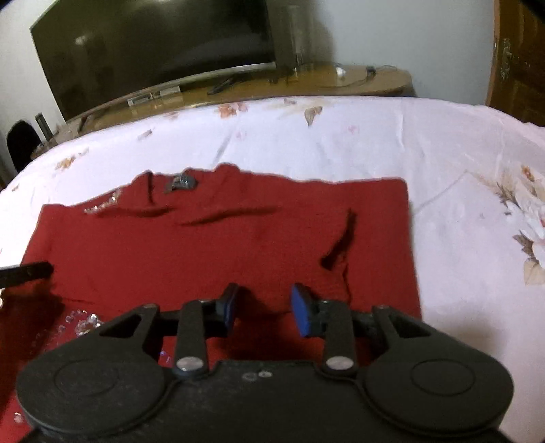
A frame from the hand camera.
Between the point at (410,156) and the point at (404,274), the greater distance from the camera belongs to the point at (410,156).
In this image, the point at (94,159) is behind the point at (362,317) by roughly 31.2 centimetres.
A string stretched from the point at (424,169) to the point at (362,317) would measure 23.2 centimetres.
